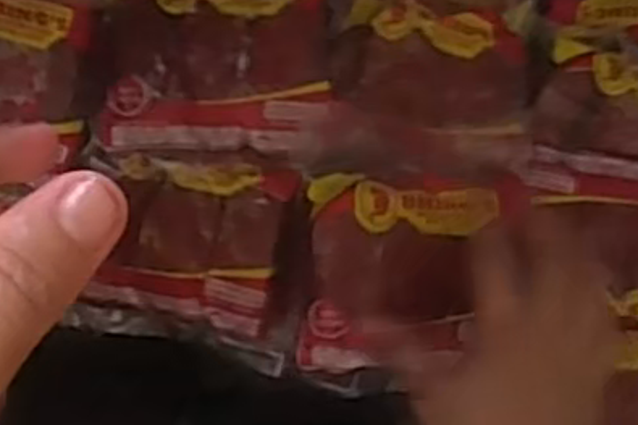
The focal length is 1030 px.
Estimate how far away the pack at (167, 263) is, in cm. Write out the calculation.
Endpoints: (62, 322), (297, 320)
True size: about 12.5 cm
Size in the image = sqrt((297 - 62)^2 + (322 - 320)^2) = 235 px
Depth = focal length * true size / size in the image = 1030 * 12.5 / 235 = 54.8 cm
